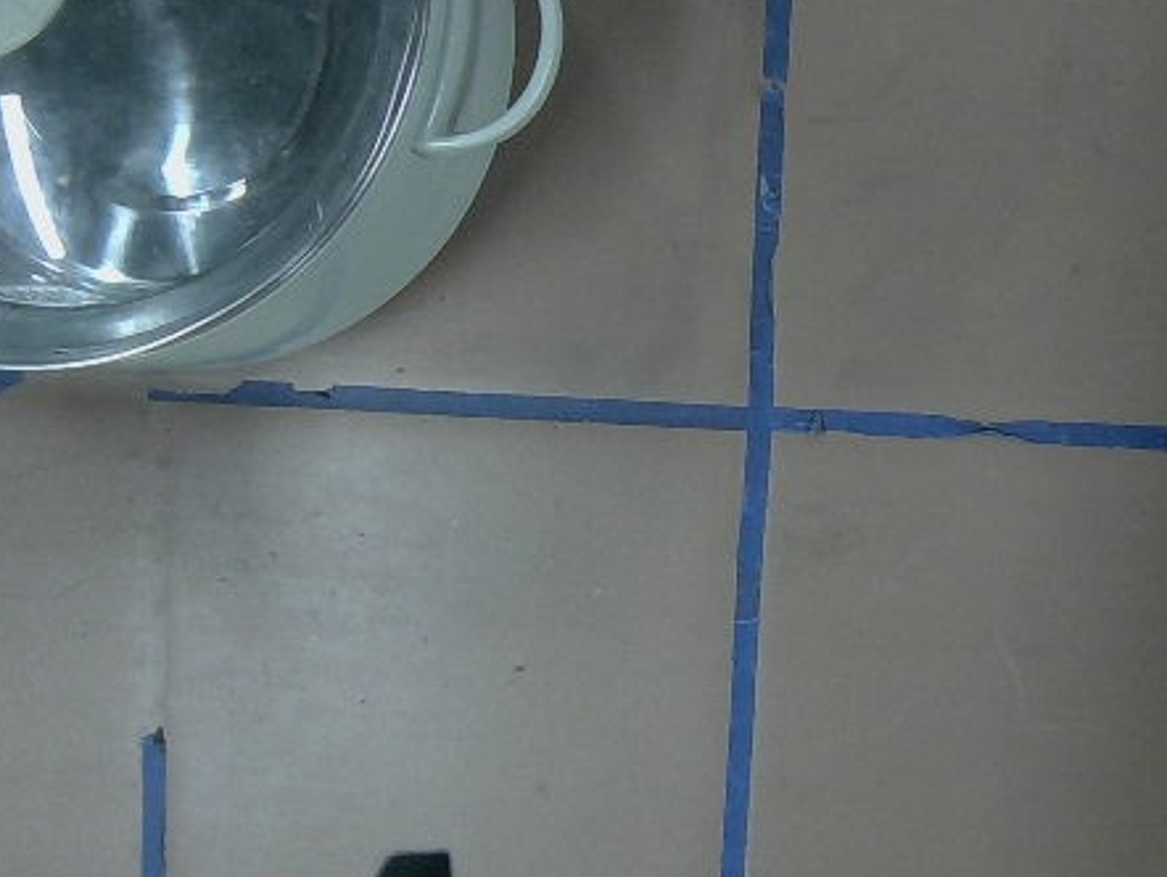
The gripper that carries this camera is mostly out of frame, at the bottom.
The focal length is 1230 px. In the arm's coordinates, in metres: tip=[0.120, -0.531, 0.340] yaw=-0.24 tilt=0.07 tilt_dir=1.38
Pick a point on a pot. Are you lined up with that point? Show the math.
Pot: pixel (199, 104)
Spot straight below the gripper: (770, 545)
Gap right in the image ≈ -0.185 m
Gap up in the image ≈ 0.163 m
Image right, in the arm's axes = (cos(yaw), sin(yaw)) = (cos(-0.24), sin(-0.24)) = (0.971, -0.238)
Image up, in the arm's axes = (-sin(yaw), cos(yaw)) = (0.238, 0.971)
Move = gap right * image right + gap up * image up = -0.185 * (0.971, -0.238) + 0.163 * (0.238, 0.971) = (-0.141, 0.202) m
Target = tip + move = (0.120, -0.531) + (-0.141, 0.202) = (-0.021, -0.329) m
Distance to move = sqrt((-0.141)^2 + 0.202^2) = 0.246 m
Lined up (within 0.02 m)? 0.246 >= 0.02, so no
